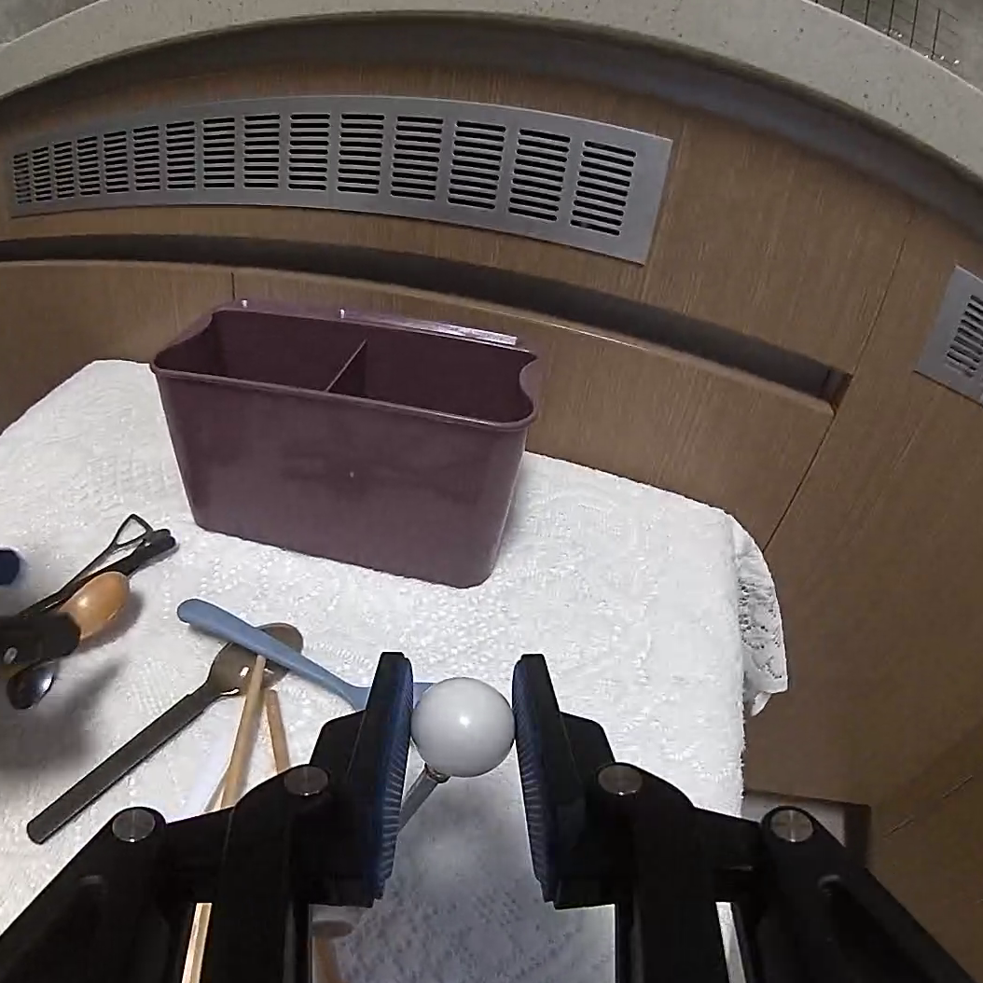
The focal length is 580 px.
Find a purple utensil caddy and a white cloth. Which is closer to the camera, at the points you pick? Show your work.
Purple utensil caddy: pixel (354, 485), depth ≈ 26.3 cm
White cloth: pixel (606, 598), depth ≈ 30.8 cm
Depths: 26.3 < 30.8
Closer to the camera: purple utensil caddy
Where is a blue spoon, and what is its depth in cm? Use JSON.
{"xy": [242, 635], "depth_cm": 24.9}
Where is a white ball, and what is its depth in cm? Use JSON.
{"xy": [462, 726], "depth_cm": 10.8}
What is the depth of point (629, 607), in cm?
30.3
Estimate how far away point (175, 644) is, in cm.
25.2
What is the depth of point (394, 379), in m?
0.305
